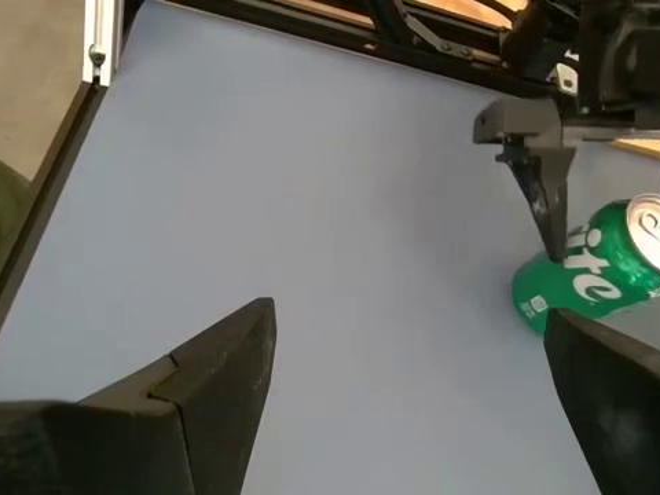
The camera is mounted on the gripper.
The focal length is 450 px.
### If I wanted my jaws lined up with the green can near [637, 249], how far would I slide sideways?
right: 137 millimetres

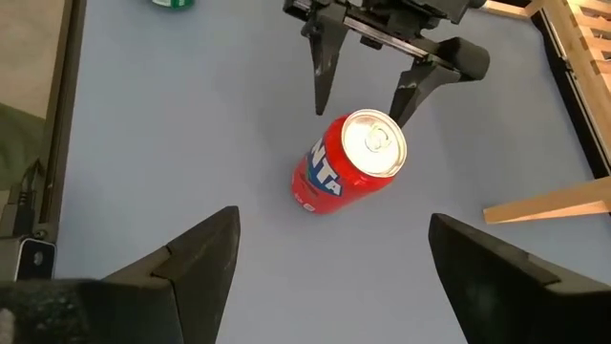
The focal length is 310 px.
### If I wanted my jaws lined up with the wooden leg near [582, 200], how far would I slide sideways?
right: 254 millimetres

